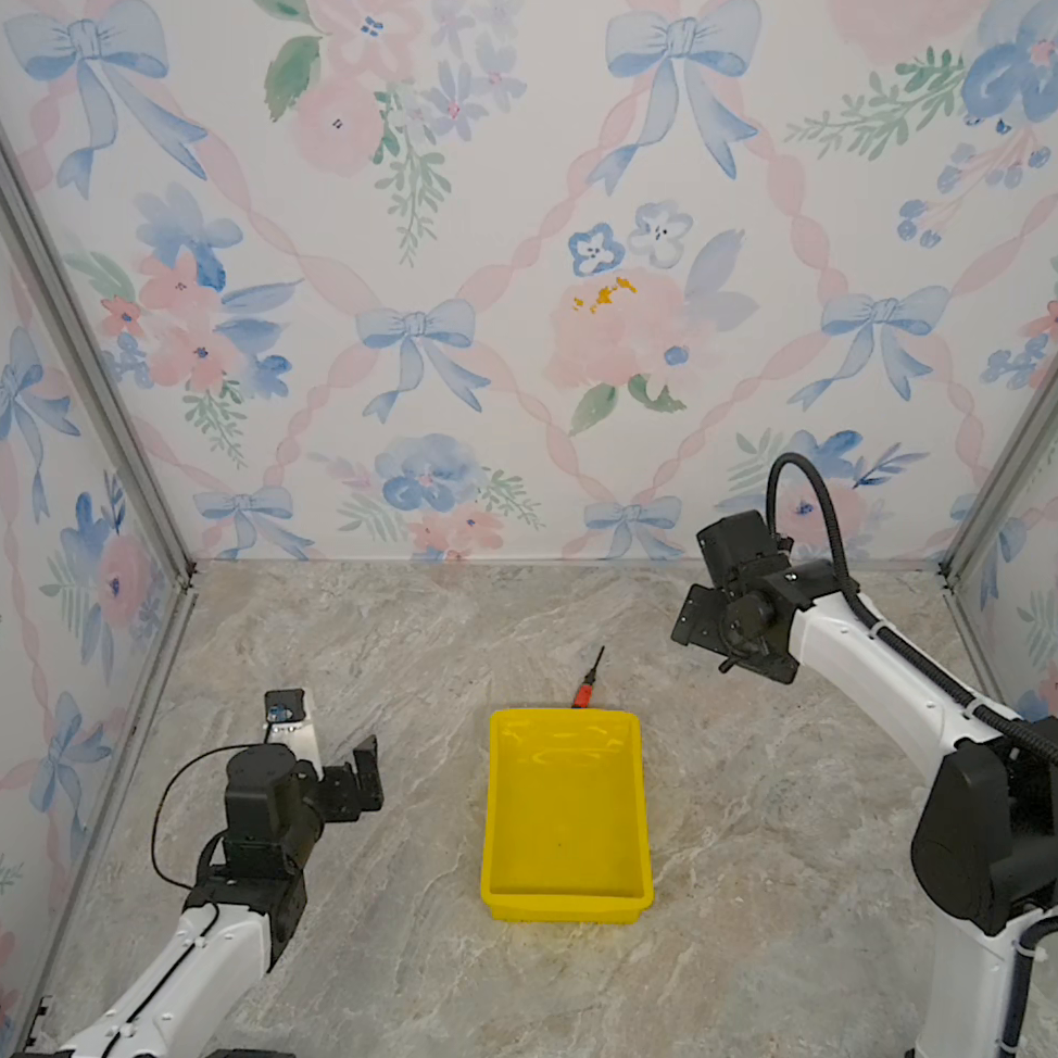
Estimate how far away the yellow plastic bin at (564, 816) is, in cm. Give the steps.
Edge pixels: (482, 816), (647, 816)
Actual size ≈ 18.2 cm
Size in the image = 647 − 482 = 165 px
Focal length ≈ 810 px
Distance from the camera = focal length × actual size ÷ size in the image = 810 × 18.2 ÷ 165 = 89.3 cm
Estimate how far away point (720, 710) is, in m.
1.064
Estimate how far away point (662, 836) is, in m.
0.955
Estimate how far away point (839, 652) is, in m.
0.633
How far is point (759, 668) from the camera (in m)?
0.854
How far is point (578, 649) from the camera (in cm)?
113.0
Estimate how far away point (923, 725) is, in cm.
56.0
